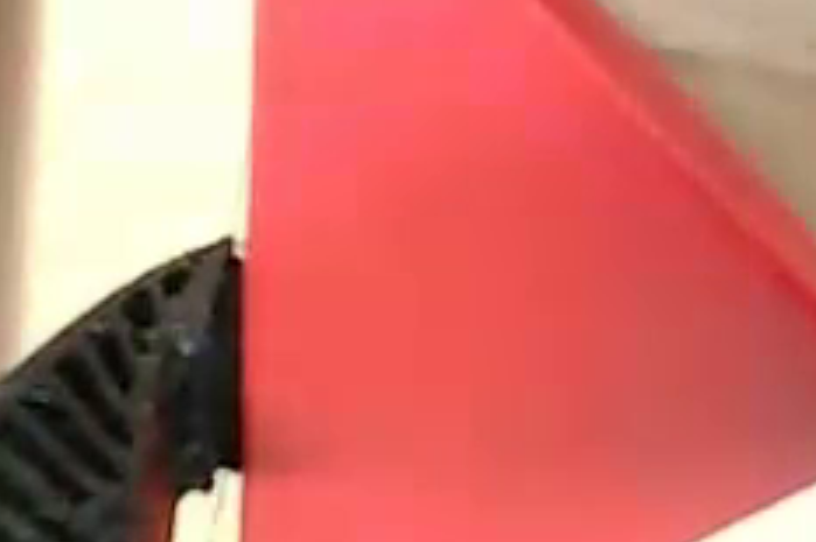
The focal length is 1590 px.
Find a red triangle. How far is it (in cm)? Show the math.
Pixel: (551, 347)
Opposite edges: (250, 219), (804, 230)
Size in pixels = √((804 − 250)² + (230 − 219)²) = 554 px
Physical size ≈ 3.8 cm
Depth = focal length × physical size / size in pixels = 1590 × 3.8 / 554 = 10.9 cm
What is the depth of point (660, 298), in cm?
10.9
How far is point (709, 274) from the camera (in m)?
0.108
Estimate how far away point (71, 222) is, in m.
0.138
